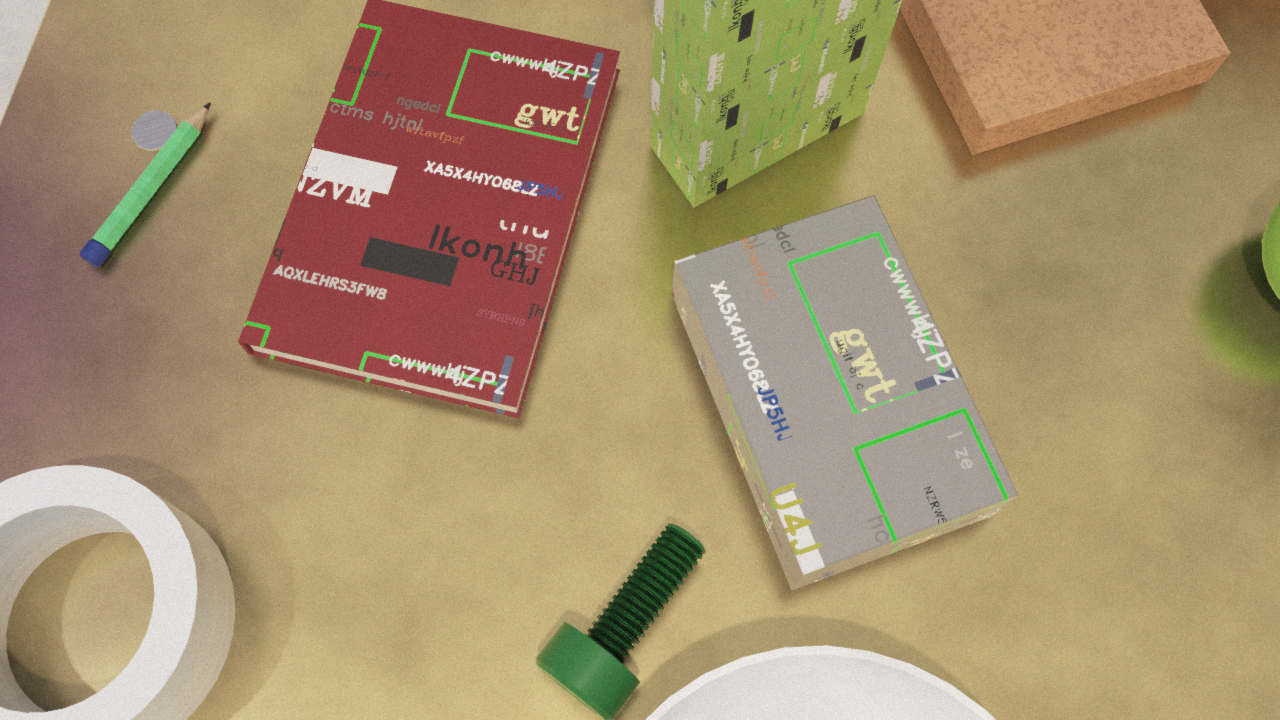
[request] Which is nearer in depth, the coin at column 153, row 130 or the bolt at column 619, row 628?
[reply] The bolt.
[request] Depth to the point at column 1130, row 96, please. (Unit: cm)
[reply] Roughly 58.0cm.
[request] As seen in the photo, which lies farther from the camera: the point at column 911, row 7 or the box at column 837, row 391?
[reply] The point at column 911, row 7.
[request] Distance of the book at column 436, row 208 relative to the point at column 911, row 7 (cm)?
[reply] Roughly 24.5cm.
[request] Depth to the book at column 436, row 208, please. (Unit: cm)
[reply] Roughly 55.1cm.
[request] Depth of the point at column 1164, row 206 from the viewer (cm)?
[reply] Roughly 57.3cm.
